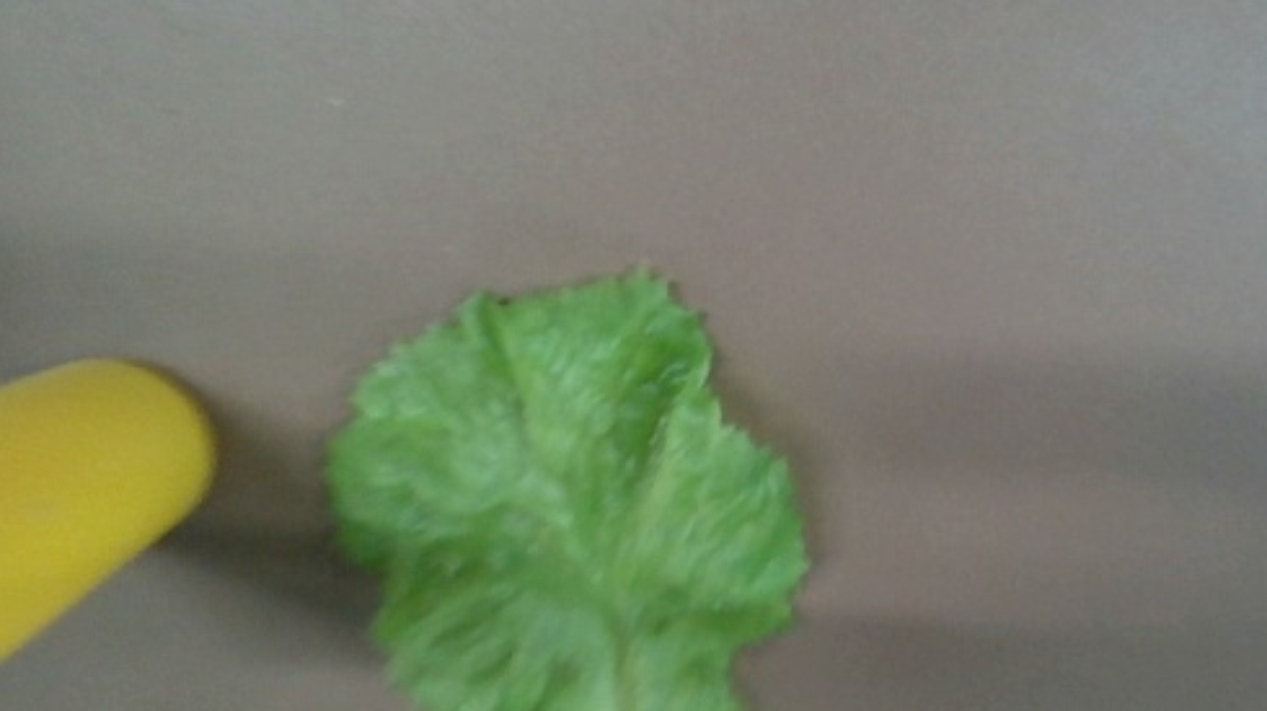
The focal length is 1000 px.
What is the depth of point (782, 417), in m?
0.271
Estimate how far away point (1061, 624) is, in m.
0.291
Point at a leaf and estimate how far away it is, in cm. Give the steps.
Pixel: (572, 564)
Endpoints: (388, 673), (770, 445)
Span in pixels = sqrt((770 - 388)**2 + (673 - 445)**2) = 445 px
Actual span ~ 10.9 cm
Distance = focal length * actual span / span in pixels = 1000 * 10.9 / 445 = 24.5 cm
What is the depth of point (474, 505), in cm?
24.7
